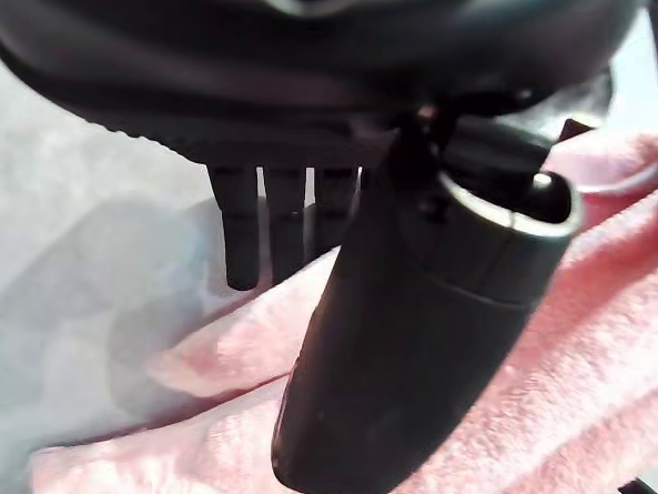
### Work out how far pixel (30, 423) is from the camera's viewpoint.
16.4 cm.

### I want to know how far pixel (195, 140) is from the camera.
6.6 cm.

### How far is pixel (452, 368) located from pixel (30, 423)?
21.4 cm.

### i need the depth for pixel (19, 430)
16.4 cm.

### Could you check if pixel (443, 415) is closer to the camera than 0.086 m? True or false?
True.

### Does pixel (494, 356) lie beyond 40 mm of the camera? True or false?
True.

